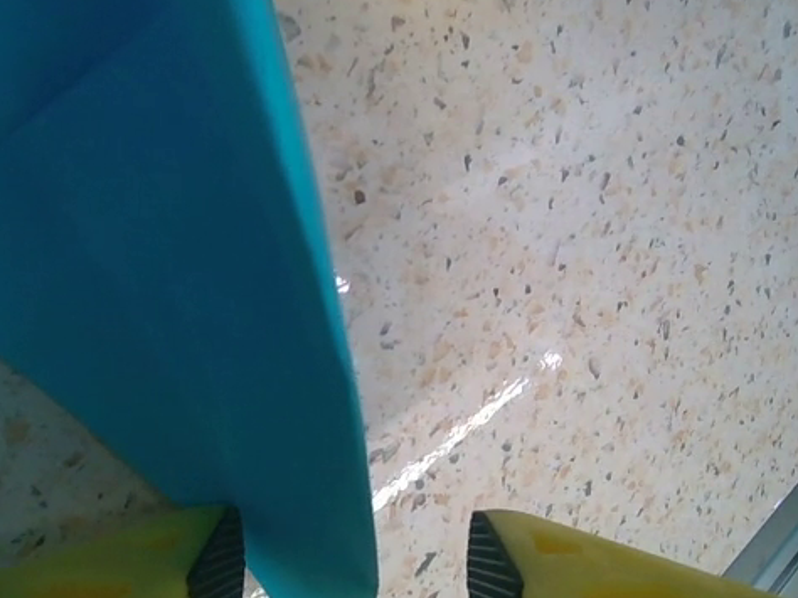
In gripper coordinates, how is the plane located at (x=147, y=266) offset from the fingertips? A rough figure will do.

left 26 mm; up 40 mm; forward 5 mm

